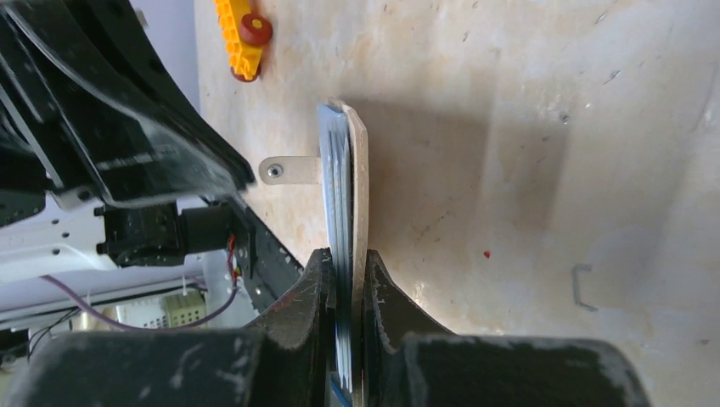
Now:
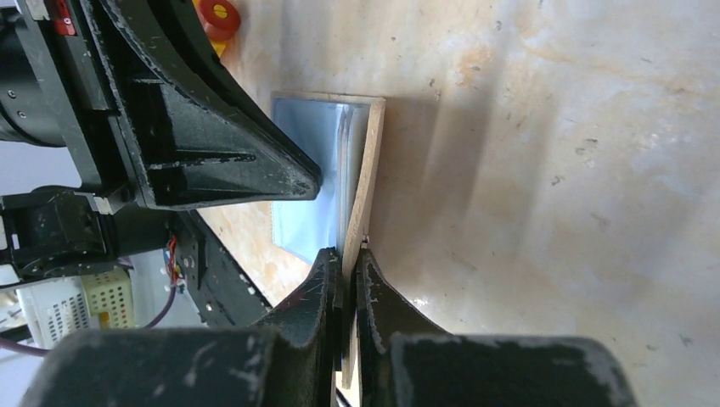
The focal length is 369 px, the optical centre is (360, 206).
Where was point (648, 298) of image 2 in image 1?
[533, 100]
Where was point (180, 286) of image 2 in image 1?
[239, 286]
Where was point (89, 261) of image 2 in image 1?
[165, 255]
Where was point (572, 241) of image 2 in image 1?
[481, 81]
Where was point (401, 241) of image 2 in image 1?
[379, 149]
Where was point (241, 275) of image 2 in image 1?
[280, 249]
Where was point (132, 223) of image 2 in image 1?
[200, 224]
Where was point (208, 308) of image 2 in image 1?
[257, 292]
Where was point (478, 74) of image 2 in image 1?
out of view
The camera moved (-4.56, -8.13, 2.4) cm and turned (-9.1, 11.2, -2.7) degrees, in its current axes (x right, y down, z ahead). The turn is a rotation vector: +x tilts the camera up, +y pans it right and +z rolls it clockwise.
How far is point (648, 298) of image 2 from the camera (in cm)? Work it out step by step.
Same point in image 1: (533, 100)
Lens distortion: small
Corrected for the turn = (533, 100) rotated by (9.1, -11.2, 2.7) degrees = (464, 50)
Shift in y = 50 - 298 = -248 px
Pixels from centre = 50 - 206 = -156 px
Depth = (focal length * move down - pixels from centre * move ahead) / shift = (369 * (-8.13) - (-156) * 2.4) / (-248) = (-2999.97 - (-374.4)) / (-248) = -2625.57 / (-248) = 10.6 cm
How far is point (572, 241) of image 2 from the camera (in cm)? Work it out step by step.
Same point in image 1: (481, 81)
Lens distortion: small
Corrected for the turn = (481, 81) rotated by (9.1, -11.2, 2.7) degrees = (417, 23)
Shift in y = 23 - 241 = -218 px
Pixels from centre = 23 - 206 = -183 px
Depth = (focal length * move down - pixels from centre * move ahead) / shift = (369 * (-8.13) - (-183) * 2.4) / (-218) = (-2999.97 - (-439.2)) / (-218) = -2560.77 / (-218) = 11.7 cm
